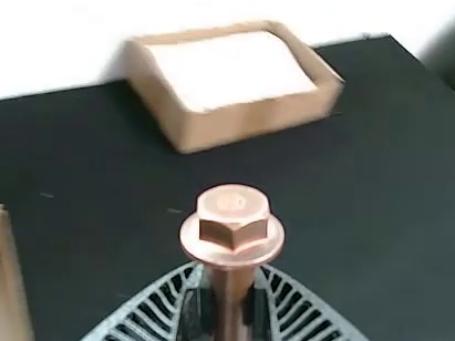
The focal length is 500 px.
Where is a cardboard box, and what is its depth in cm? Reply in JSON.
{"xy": [190, 131], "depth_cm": 45.3}
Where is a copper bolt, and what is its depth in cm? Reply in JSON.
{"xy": [233, 234], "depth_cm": 10.9}
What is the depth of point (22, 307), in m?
0.336
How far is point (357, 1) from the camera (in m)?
0.654
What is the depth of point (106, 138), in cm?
45.8
